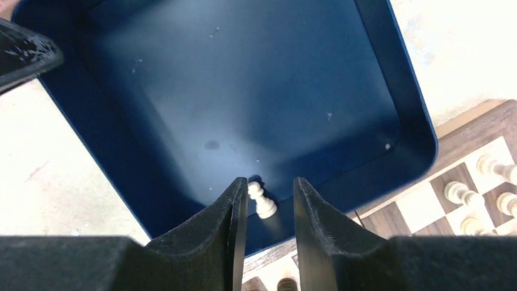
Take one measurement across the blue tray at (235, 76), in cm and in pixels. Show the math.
Actual size ≈ 20.5 cm
Edge pixels: (82, 141), (398, 29)
Size in pixels = √((398 - 82)² + (141 - 29)²) = 335 px
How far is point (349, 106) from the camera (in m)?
0.24
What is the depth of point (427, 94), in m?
0.24
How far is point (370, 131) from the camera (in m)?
0.24
